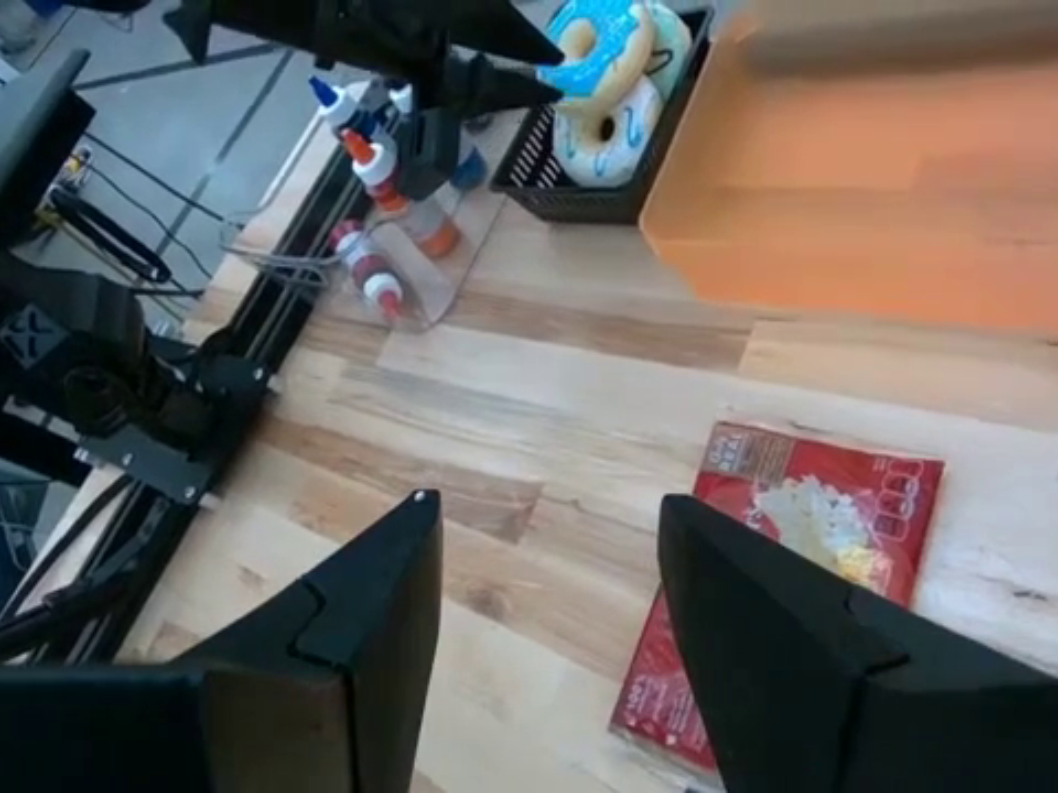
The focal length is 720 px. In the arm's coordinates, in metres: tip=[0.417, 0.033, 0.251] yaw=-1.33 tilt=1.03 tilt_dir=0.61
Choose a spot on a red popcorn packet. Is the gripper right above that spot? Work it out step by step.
Red popcorn packet: at (834, 498)
Going straight down, the gripper lands at: (834, 733)
Error right in the image ~ 0.025 m
Error up in the image ~ 0.095 m
Image right, in the arm's axes = (cos(yaw), sin(yaw)) = (cos(-1.33), sin(-1.33)) = (0.238, -0.971)
Image up, in the arm's axes = (-sin(yaw), cos(yaw)) = (0.971, 0.238)
Move = error right * image right + error up * image up = 0.025 * (0.238, -0.971) + 0.095 * (0.971, 0.238) = (0.098, -0.002) m
New position = tip + move = (0.417, 0.033) + (0.098, -0.002) = (0.515, 0.031) m
Distance to move = sqrt(0.098**2 + (-0.002)**2) = 0.098 m
Lined up (within 0.02 m)? 0.098 >= 0.02, so no
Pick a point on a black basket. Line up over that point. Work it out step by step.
Black basket: at (532, 179)
Going straight down, the gripper lands at: (834, 733)
Error right in the image ~ -0.106 m
Error up in the image ~ 0.360 m
Image right, in the arm's axes = (cos(yaw), sin(yaw)) = (cos(-1.33), sin(-1.33)) = (0.238, -0.971)
Image up, in the arm's axes = (-sin(yaw), cos(yaw)) = (0.971, 0.238)
Move = error right * image right + error up * image up = -0.106 * (0.238, -0.971) + 0.360 * (0.971, 0.238) = (0.324, 0.189) m
New position = tip + move = (0.417, 0.033) + (0.324, 0.189) = (0.741, 0.222) m
Distance to move = sqrt(0.324**2 + 0.189**2) = 0.375 m
Lined up before the move (within 0.02 m)? 0.375 >= 0.02, so no
